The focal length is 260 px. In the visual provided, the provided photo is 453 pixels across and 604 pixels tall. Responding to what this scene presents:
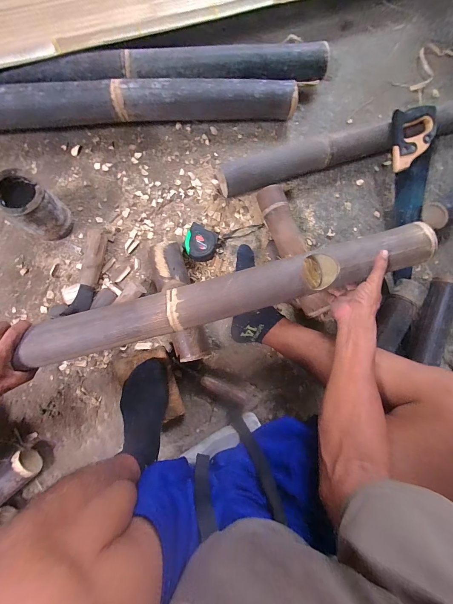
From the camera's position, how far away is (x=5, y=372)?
446mm

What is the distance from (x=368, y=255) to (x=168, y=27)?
2.141 feet

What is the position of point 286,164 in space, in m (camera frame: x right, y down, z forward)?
(0.146, -0.334, 0.641)

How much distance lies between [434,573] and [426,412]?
0.714 feet

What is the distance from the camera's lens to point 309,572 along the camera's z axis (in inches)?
9.02

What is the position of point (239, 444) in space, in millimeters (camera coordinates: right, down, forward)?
(26, 284, 526)

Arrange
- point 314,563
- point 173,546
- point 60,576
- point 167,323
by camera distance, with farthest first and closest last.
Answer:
point 167,323
point 173,546
point 314,563
point 60,576

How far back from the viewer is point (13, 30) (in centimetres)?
55.2

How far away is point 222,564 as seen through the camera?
25.2 cm

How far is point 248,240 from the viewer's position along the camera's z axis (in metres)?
0.691

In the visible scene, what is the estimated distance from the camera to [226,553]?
266mm

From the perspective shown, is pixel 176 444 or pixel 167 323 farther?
pixel 176 444

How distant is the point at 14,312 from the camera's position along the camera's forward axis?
610mm

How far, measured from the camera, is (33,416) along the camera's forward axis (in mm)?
604

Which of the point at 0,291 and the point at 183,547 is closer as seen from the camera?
the point at 183,547

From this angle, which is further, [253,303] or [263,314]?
[263,314]

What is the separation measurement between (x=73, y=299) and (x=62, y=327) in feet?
0.547

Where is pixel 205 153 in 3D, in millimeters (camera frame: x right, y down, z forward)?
(-54, -387, 688)

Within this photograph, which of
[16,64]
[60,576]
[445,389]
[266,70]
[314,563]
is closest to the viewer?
[60,576]

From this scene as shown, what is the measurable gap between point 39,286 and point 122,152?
387mm

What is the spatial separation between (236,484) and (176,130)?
2.583 feet

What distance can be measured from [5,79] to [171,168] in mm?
364

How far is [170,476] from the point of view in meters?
0.377
